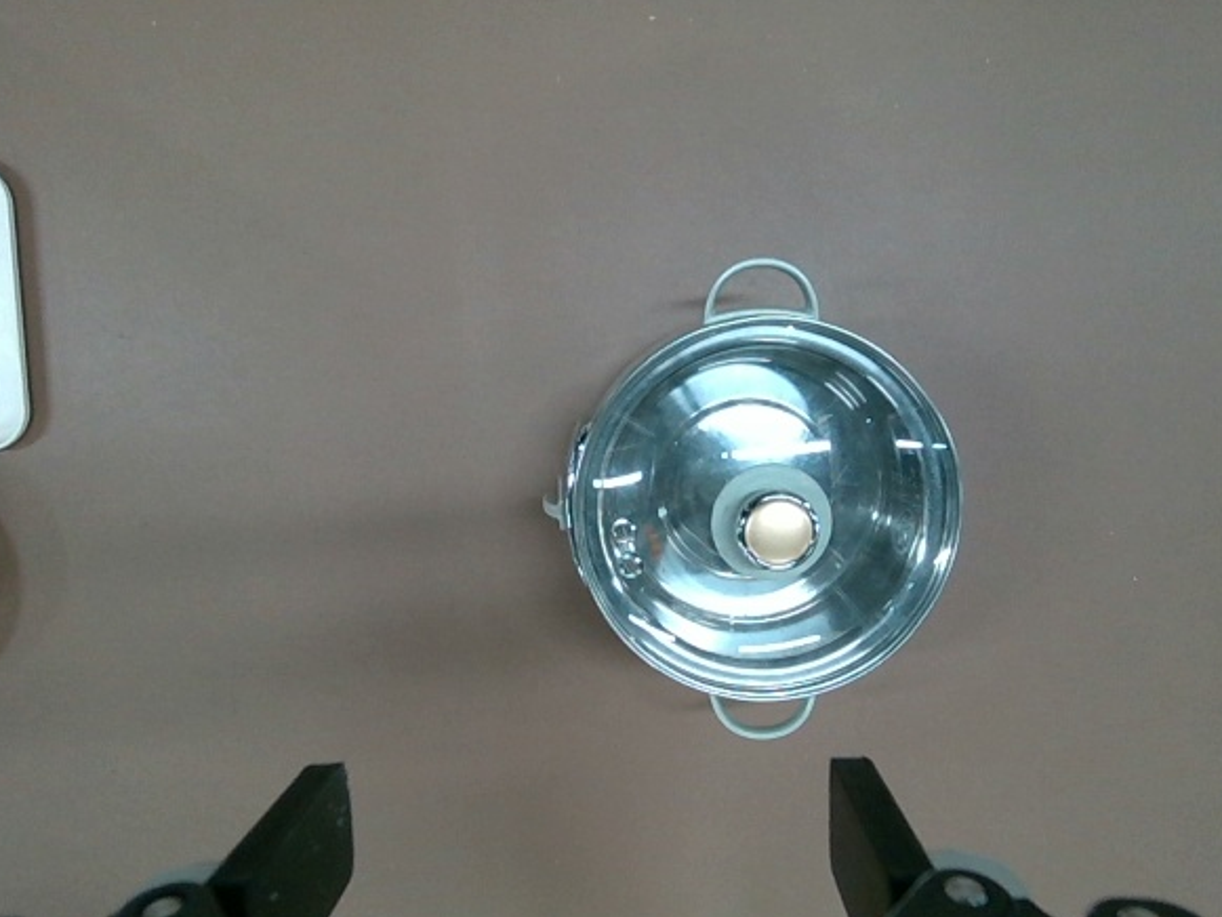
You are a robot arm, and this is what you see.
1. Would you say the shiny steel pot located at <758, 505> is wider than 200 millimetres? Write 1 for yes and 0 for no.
1
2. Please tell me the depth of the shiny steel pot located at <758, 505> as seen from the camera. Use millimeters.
456
